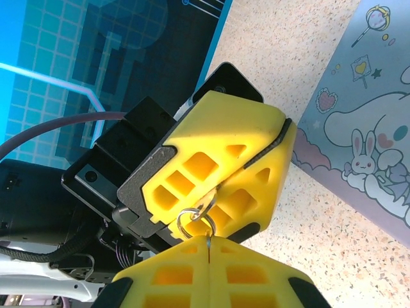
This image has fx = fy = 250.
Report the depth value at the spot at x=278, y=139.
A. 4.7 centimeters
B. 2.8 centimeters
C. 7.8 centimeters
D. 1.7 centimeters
C
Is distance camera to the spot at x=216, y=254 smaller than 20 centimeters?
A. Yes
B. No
A
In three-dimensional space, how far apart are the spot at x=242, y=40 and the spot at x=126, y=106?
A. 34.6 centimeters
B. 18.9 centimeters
A
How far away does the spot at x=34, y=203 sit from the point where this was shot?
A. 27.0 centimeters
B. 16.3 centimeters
B
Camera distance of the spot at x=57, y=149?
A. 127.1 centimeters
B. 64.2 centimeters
B
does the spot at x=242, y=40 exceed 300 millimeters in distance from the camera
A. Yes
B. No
A
